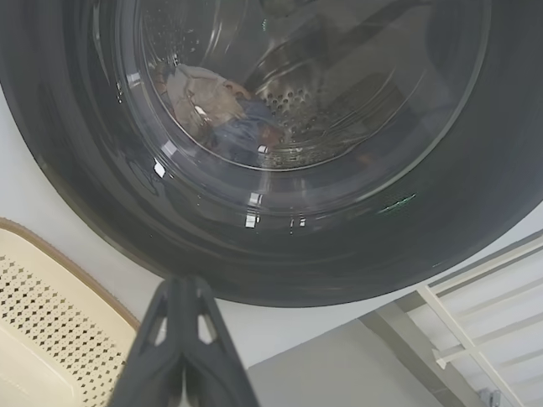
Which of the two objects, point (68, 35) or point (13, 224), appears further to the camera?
point (13, 224)

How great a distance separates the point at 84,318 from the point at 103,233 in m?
0.148

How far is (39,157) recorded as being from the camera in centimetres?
33.9

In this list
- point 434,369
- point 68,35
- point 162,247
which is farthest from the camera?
point 434,369

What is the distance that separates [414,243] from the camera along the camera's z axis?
1.257 feet

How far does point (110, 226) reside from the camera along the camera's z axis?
0.373 m

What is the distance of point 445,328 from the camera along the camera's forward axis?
51.19 inches

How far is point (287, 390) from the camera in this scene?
0.882 m

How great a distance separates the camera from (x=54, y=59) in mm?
302

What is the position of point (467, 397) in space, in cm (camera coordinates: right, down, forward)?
(59.2, 59.6, 135.1)

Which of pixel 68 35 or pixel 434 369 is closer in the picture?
pixel 68 35

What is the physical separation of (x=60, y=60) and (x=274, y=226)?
0.243m

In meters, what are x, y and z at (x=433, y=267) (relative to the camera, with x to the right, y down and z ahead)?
(0.143, 0.058, 0.398)

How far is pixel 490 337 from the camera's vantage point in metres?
1.300

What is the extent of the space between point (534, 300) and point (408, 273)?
107.3 centimetres

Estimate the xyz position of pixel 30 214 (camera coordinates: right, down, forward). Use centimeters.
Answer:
(-26.7, 1.2, 41.6)

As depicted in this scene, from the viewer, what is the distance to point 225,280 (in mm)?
404

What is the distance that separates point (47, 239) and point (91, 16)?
0.846 feet

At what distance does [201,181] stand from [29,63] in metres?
0.186

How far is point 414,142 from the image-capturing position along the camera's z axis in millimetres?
378

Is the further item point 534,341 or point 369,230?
point 534,341

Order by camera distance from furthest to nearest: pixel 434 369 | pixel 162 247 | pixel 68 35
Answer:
pixel 434 369
pixel 162 247
pixel 68 35

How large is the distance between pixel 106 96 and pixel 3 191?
0.584 feet
